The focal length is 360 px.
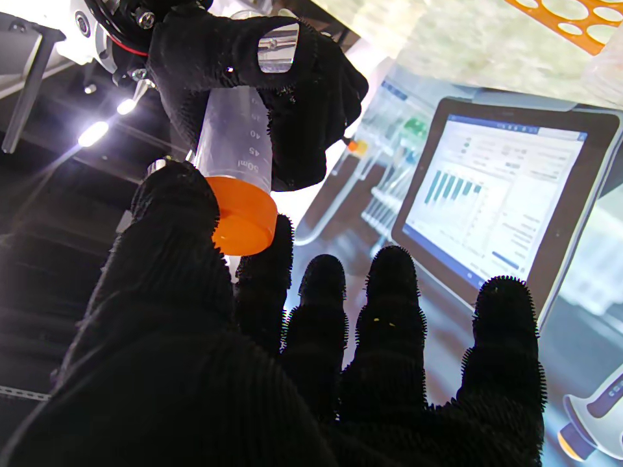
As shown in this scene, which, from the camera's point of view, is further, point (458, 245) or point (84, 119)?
point (84, 119)

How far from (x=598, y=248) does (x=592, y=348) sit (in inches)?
5.39

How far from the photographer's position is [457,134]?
783 millimetres

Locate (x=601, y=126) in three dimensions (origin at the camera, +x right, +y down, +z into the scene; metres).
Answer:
(0.443, -0.164, 0.559)

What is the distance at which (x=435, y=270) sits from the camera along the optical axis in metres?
0.702

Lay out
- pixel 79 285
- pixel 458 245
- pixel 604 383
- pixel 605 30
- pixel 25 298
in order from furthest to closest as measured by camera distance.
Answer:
1. pixel 79 285
2. pixel 25 298
3. pixel 458 245
4. pixel 604 383
5. pixel 605 30

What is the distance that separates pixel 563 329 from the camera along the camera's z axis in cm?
50.8

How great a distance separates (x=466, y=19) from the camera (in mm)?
457

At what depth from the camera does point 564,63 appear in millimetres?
428

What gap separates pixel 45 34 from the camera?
0.979 meters

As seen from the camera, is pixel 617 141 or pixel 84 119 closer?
pixel 617 141

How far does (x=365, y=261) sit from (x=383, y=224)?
0.097 meters

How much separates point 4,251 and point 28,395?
1549 millimetres

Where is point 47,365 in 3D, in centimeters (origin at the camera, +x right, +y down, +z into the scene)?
(-201.3, 100.7, 258.8)

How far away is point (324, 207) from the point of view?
1.063m

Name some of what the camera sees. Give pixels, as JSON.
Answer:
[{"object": "tube", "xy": [235, 139]}]

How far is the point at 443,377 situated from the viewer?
2.030 ft

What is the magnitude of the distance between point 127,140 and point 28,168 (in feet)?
3.704
